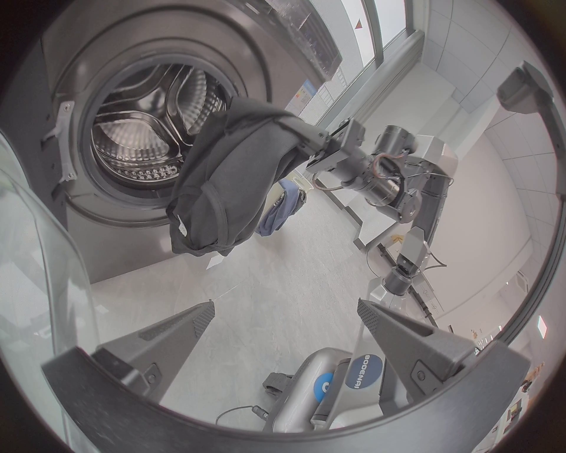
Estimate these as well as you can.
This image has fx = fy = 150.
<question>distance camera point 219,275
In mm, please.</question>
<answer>Estimated at 598 mm.</answer>
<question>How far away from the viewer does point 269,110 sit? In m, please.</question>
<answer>I'd say 0.160 m.</answer>
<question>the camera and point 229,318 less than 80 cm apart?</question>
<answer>yes</answer>
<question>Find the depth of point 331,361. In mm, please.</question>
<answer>Approximately 363 mm.</answer>
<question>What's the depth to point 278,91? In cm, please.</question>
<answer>It's about 26.6 cm away.</answer>
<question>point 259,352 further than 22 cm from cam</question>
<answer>yes</answer>
